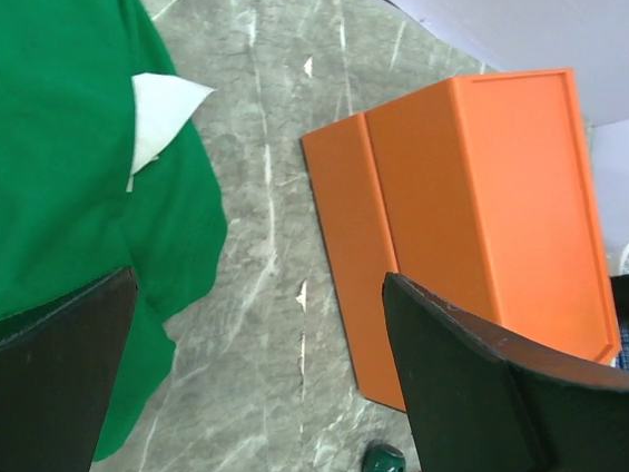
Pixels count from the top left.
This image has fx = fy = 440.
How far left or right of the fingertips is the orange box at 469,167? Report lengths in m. Right by 0.12 m.
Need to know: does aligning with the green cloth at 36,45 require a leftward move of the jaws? Yes.
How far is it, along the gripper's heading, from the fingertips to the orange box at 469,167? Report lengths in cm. 11 cm.
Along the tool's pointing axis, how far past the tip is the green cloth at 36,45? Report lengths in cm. 11 cm.
